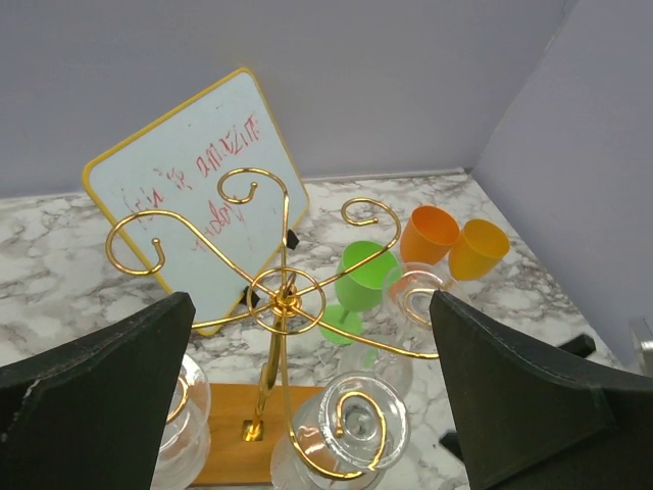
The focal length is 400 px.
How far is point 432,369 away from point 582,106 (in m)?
0.61

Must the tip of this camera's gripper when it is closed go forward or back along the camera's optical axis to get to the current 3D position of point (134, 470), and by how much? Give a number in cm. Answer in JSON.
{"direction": "back", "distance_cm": 4.5}

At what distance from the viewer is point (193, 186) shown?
1.823 ft

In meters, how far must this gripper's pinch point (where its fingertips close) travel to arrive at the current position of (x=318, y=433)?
0.11

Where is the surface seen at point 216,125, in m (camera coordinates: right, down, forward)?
(-0.168, -0.186, 0.592)

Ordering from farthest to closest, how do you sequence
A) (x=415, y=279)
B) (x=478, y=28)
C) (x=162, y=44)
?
(x=478, y=28) → (x=162, y=44) → (x=415, y=279)

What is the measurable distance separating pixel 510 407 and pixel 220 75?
2.219ft

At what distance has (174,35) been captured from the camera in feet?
1.88

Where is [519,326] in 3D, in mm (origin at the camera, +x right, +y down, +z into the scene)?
(362, 145, 757)

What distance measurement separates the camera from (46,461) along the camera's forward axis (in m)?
0.07

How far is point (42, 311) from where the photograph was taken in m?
0.56

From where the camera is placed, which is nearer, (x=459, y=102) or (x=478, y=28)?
(x=478, y=28)

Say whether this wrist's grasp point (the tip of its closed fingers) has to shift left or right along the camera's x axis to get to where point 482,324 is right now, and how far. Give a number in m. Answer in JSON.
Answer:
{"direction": "right", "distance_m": 0.048}

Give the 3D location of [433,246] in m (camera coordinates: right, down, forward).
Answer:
(0.159, -0.005, 0.615)

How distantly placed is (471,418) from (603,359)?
0.83 meters

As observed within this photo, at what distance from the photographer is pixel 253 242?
2.145ft

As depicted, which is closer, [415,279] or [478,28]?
[415,279]

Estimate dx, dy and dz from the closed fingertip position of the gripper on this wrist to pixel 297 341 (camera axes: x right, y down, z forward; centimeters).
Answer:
(-4.4, 12.5, 47.9)

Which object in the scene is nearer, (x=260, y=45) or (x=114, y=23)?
(x=114, y=23)

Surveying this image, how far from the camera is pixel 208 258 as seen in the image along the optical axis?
1.888ft

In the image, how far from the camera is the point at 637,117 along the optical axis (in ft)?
2.34

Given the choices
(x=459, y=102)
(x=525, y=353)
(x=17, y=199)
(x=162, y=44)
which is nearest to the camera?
(x=525, y=353)

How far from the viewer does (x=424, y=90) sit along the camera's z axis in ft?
2.69

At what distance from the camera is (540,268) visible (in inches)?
34.70

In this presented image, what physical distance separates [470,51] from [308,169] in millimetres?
402

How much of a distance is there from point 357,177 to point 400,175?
0.12 metres

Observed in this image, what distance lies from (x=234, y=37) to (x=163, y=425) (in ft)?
2.02
